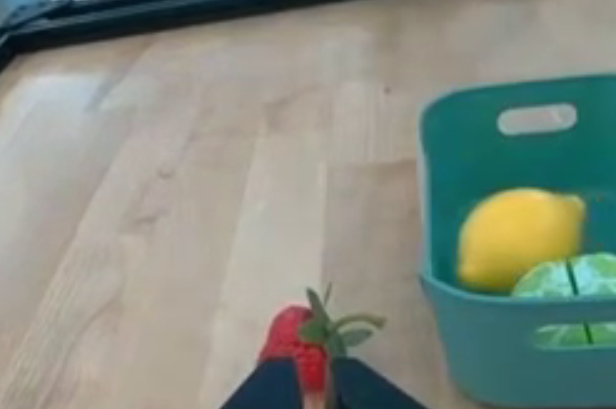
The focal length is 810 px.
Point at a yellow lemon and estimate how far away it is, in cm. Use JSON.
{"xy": [522, 225], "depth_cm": 29.5}
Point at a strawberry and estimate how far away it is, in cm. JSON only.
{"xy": [305, 340], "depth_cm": 29.7}
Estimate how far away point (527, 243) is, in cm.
29.2
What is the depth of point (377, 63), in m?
0.545
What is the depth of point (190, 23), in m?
0.690
